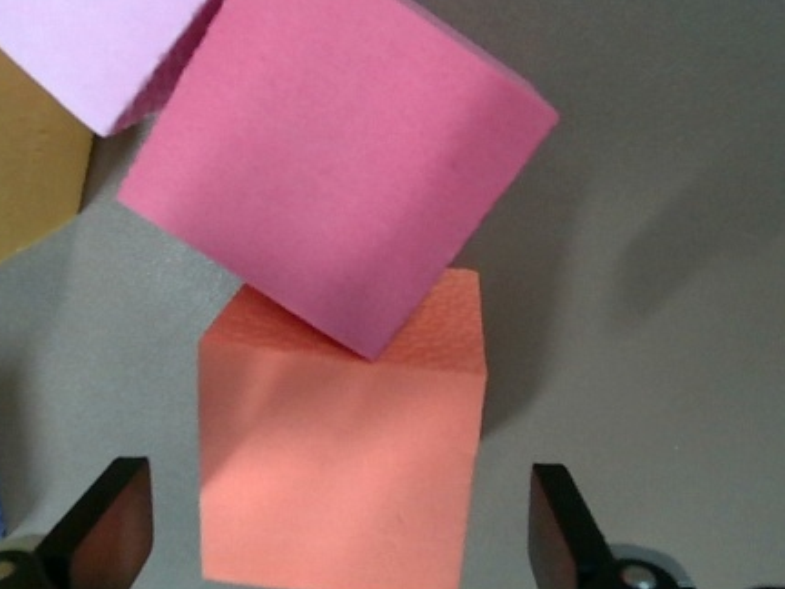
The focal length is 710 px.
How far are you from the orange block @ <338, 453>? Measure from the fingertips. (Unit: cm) approx 2.3 cm
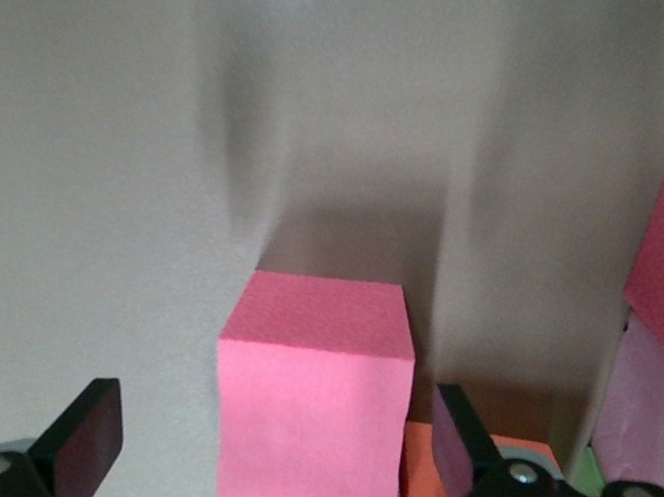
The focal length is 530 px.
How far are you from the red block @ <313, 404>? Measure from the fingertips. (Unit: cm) approx 1.4 cm
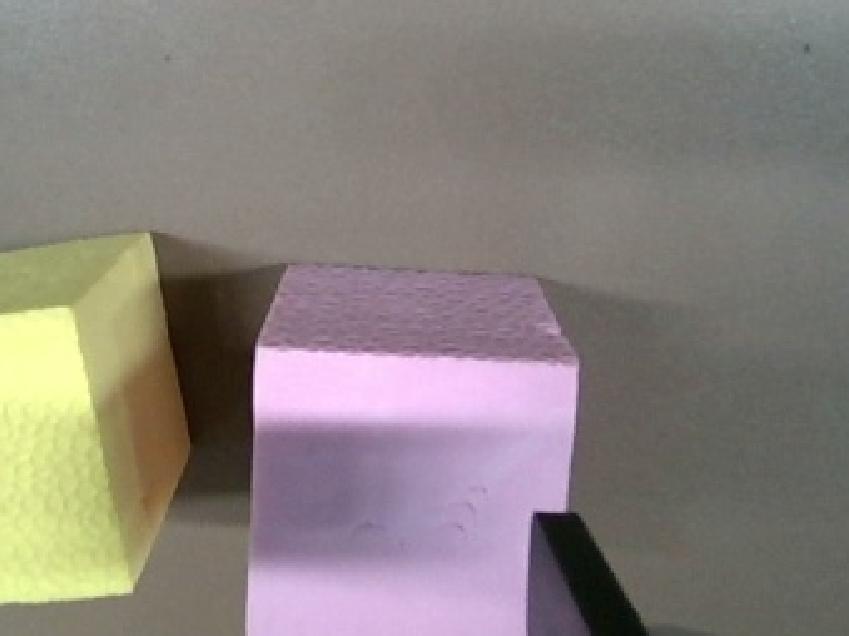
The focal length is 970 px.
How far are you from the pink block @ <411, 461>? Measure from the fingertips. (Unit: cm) approx 3.7 cm
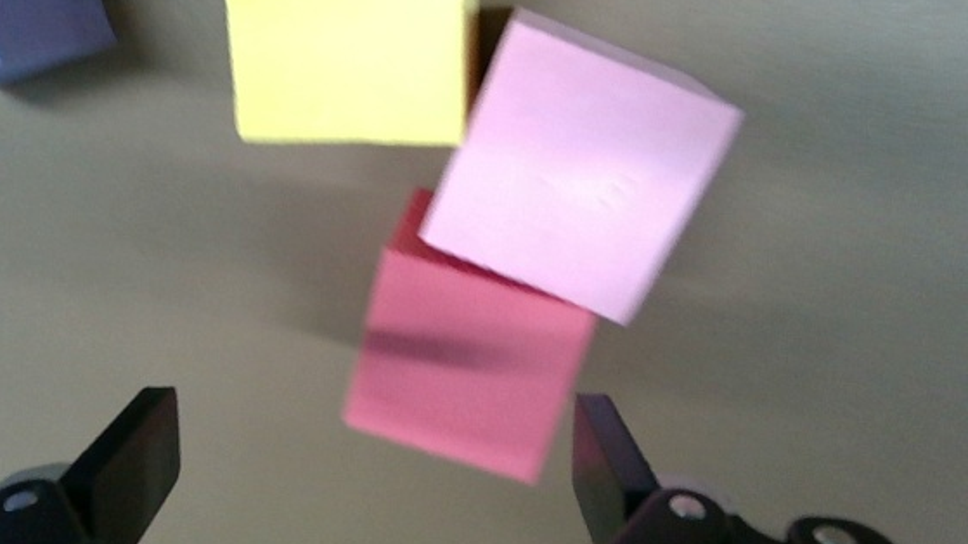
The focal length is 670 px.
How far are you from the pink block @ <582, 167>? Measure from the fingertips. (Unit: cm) approx 8.2 cm
